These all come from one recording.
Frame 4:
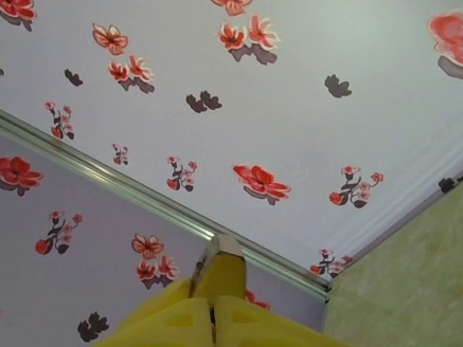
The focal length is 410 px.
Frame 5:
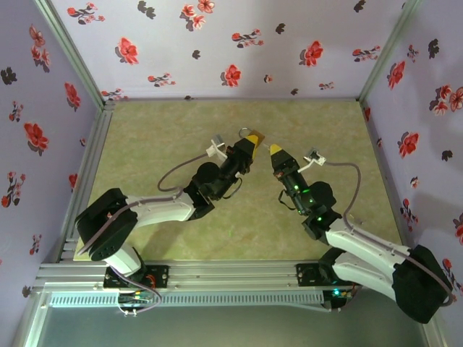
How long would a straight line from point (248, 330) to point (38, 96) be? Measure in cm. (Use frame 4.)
90.9
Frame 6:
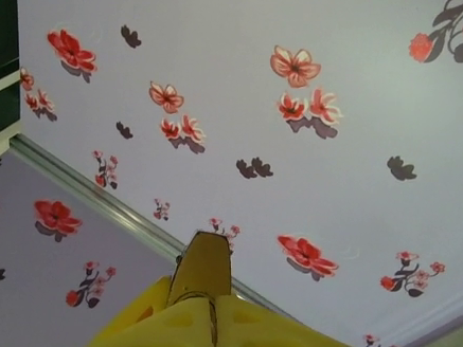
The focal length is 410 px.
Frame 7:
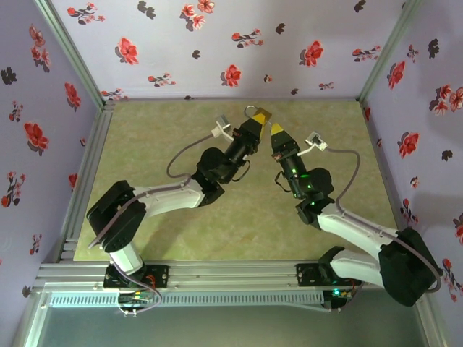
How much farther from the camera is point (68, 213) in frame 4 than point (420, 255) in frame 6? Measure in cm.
22.1
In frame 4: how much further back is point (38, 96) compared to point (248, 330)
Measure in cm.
78.3
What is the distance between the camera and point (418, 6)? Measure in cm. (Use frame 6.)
46.1
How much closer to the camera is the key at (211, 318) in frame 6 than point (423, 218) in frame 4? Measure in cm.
58.2
